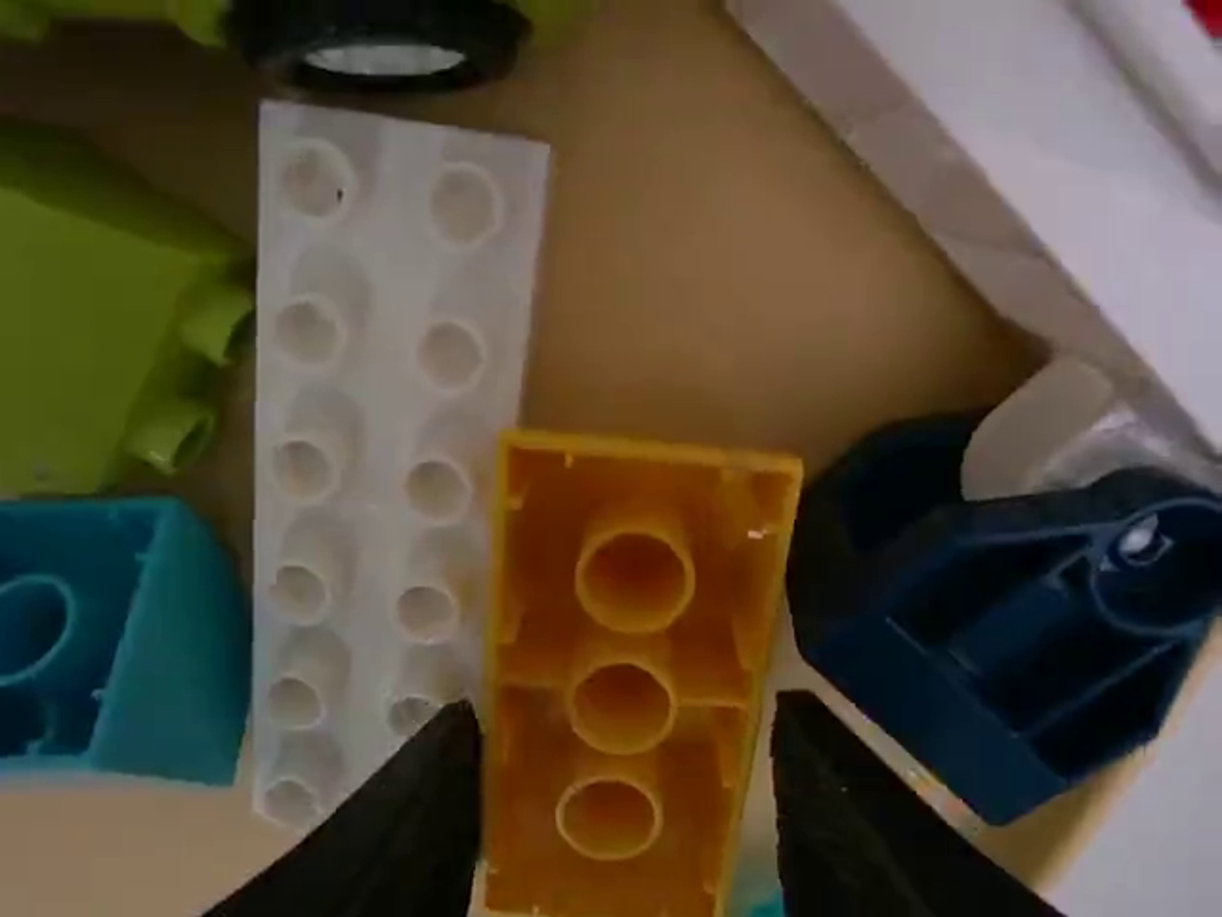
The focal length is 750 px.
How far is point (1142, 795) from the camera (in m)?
0.12
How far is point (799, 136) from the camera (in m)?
0.09
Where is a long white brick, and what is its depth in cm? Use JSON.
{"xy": [392, 423], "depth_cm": 9.3}
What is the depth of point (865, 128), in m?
0.08
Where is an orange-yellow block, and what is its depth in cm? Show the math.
Position in the image: (537, 805)
Endpoints: (487, 668), (761, 694)
Size in the image = √((761 − 487)² + (694 − 668)²) = 275 px
True size ≈ 3.1 cm
Depth = focal length × true size ÷ size in the image = 750 × 3.1 ÷ 275 = 8.5 cm
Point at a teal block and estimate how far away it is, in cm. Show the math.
Position in the image: (174, 652)
Endpoints: (125, 499), (125, 776)
Size in the image = 776 − 499 = 277 px
True size ≈ 3.3 cm
Depth = focal length × true size ÷ size in the image = 750 × 3.3 ÷ 277 = 8.9 cm
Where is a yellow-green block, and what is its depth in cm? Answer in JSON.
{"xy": [86, 308], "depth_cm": 7.7}
